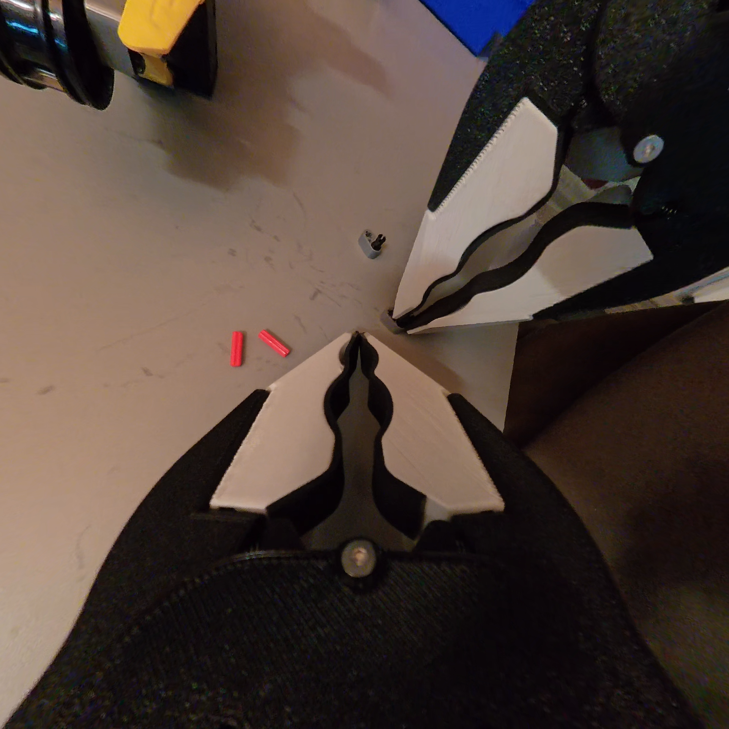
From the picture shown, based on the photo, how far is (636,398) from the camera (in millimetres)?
179

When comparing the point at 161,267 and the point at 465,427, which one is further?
the point at 161,267

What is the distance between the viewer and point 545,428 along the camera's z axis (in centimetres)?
20.0

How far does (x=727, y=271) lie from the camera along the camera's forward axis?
1990 mm

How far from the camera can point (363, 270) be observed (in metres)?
0.184

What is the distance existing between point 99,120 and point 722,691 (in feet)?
1.147

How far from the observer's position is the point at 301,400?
3.63 inches

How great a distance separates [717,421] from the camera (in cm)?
14.9

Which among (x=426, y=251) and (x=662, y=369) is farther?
(x=662, y=369)

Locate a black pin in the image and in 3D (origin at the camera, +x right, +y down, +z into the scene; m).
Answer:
[373,244], at (0.005, -0.072, 0.183)

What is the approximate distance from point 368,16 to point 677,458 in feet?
1.286

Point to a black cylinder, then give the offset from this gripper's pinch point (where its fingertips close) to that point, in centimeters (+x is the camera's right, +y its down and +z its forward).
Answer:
[51, 47], offset (-8.0, -6.6, -7.5)

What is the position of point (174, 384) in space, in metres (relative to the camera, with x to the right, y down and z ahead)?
(-0.078, 0.008, 0.126)

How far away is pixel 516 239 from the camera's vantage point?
26.2cm

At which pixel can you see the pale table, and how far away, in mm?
(118, 276), 128 mm

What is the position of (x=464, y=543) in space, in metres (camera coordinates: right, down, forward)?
(0.019, 0.034, 0.059)

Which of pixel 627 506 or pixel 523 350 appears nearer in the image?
pixel 627 506

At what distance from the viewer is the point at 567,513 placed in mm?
63

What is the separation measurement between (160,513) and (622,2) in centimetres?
14.5
